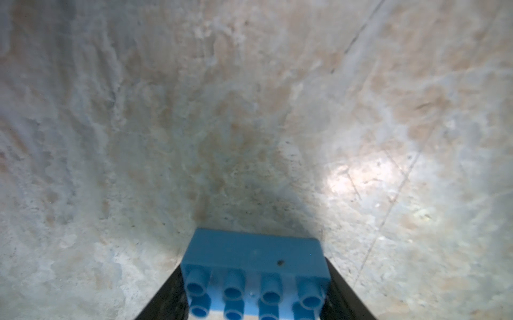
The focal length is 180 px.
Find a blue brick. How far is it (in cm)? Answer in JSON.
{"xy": [262, 276], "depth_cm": 7.6}
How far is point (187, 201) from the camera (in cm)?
8.8
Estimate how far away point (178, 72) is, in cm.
6.6
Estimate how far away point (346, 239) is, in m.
0.089
